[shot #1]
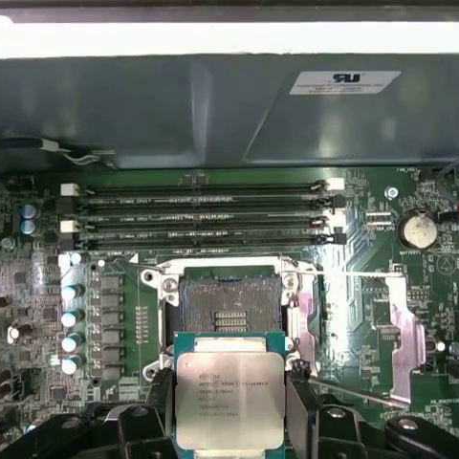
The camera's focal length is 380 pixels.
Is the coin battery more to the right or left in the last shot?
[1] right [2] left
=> [1] right
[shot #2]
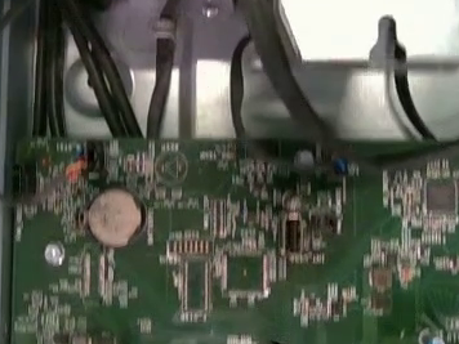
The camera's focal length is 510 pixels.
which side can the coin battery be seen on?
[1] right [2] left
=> [2] left
